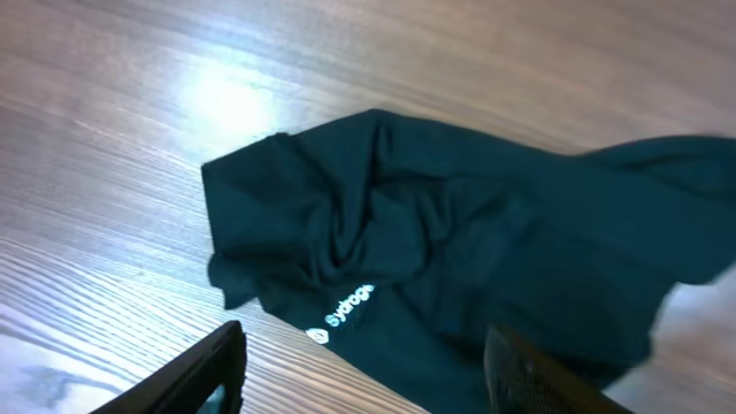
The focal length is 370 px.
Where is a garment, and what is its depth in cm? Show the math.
Location: (461, 240)
Edges: (213, 247), (687, 284)
Span in pixels = sqrt((687 - 213)^2 + (284 - 247)^2) = 475 px
Actual span: about 45.0 cm
Distance from the camera = focal length * actual span / span in pixels = 370 * 45.0 / 475 = 35.1 cm
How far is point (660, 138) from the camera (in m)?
0.343
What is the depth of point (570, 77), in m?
0.342
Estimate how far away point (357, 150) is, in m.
0.334
